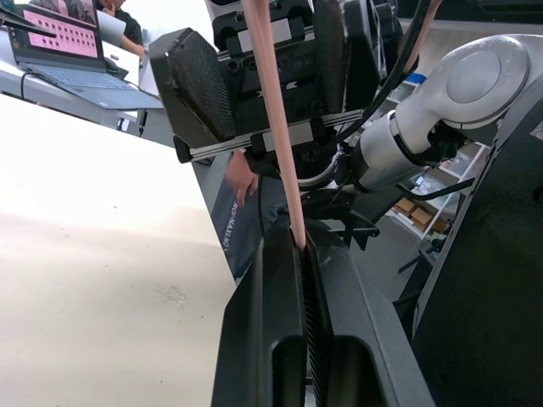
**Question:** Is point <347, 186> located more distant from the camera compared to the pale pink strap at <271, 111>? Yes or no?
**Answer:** Yes

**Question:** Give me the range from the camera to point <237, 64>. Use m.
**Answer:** Point <237, 64> sits about 0.144 m away.

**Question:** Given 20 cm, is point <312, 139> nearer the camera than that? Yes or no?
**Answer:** Yes

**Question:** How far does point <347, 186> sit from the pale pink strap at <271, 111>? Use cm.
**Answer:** Around 29.2 cm.

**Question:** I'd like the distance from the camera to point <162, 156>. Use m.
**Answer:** Its depth is about 0.622 m.

